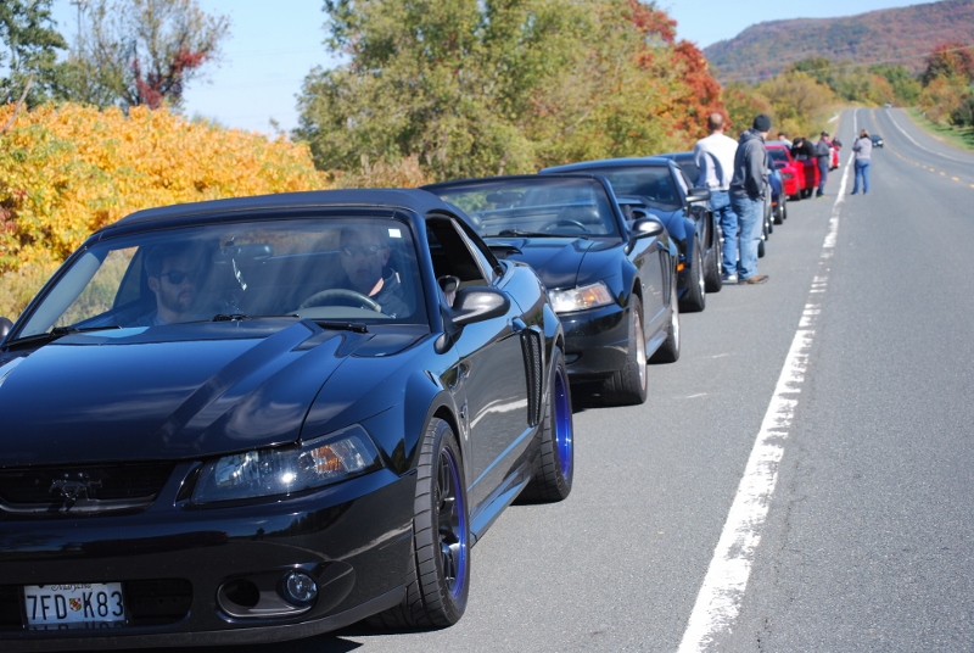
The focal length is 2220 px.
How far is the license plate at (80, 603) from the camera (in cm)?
612.0
